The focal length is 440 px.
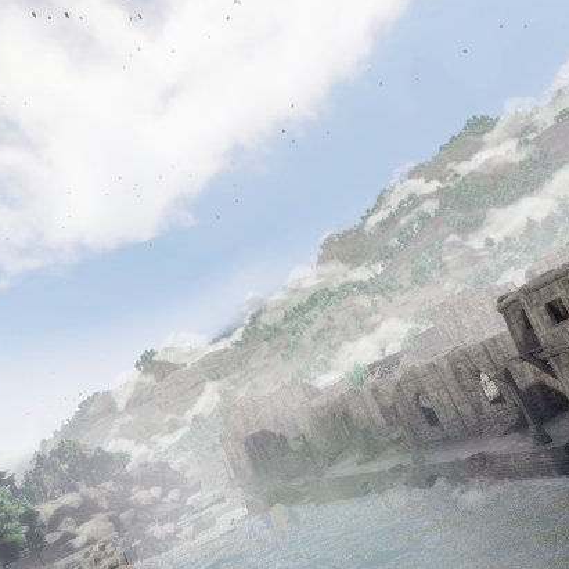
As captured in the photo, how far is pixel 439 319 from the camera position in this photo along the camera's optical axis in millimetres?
59577

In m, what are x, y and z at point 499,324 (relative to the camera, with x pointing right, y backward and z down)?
(25.29, -53.49, 5.29)

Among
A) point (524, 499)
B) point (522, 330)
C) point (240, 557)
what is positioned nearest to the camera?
point (522, 330)

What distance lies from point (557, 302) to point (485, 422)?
17.2 m

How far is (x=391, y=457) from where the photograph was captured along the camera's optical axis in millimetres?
39625

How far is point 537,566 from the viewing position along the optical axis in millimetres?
17410

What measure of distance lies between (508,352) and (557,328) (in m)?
14.2

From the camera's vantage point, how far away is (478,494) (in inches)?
1047

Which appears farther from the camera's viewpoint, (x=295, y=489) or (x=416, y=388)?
(x=295, y=489)

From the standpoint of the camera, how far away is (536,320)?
19.2 m

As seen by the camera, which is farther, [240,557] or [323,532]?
[240,557]

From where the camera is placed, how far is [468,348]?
112ft

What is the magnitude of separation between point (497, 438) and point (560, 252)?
112 ft

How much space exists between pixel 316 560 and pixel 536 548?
14.8m

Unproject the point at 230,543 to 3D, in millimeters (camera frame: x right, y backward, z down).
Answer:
(-5492, -41784, 26292)

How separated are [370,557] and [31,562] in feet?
250

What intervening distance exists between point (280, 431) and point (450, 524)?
54.2 metres

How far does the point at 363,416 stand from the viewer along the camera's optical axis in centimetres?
6134

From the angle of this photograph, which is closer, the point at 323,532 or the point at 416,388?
the point at 323,532

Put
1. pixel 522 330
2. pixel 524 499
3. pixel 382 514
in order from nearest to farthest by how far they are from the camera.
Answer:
pixel 522 330 < pixel 524 499 < pixel 382 514

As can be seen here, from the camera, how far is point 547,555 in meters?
17.9

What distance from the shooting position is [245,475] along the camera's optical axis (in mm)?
74117

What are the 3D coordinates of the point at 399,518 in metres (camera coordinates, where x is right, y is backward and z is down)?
(7.76, -28.96, 16.13)
